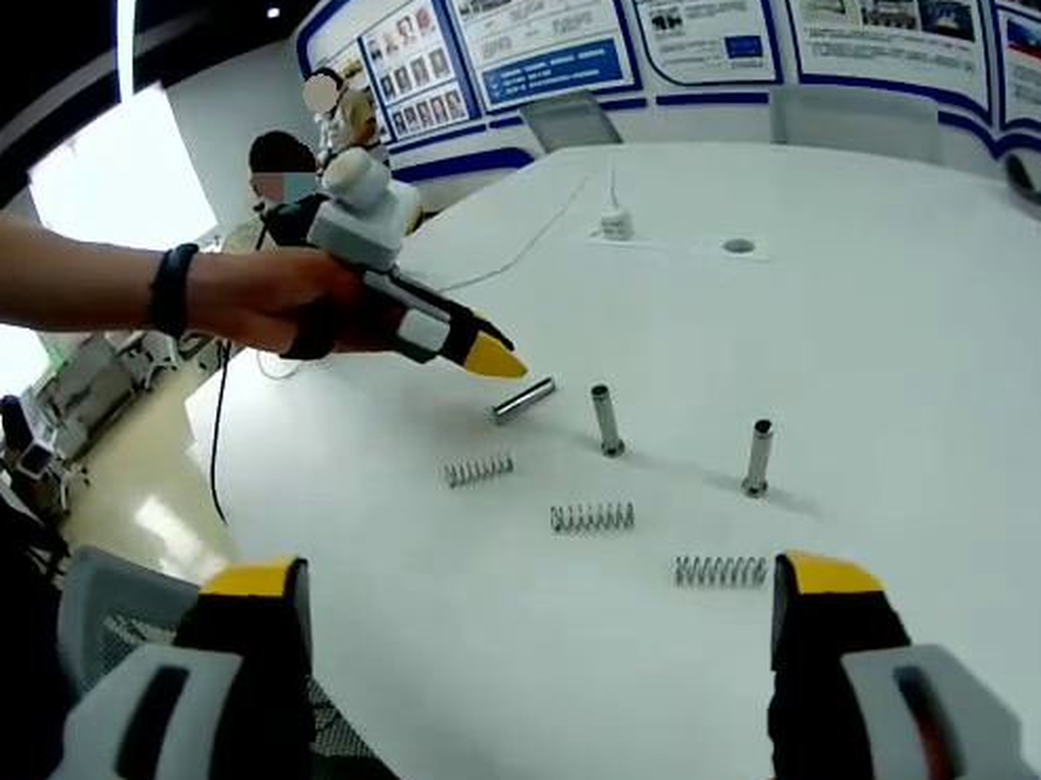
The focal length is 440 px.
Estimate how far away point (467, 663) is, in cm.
20.2
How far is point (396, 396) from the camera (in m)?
0.43
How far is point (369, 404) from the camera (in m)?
0.43
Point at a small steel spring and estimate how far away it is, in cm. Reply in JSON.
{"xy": [602, 516], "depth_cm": 26.2}
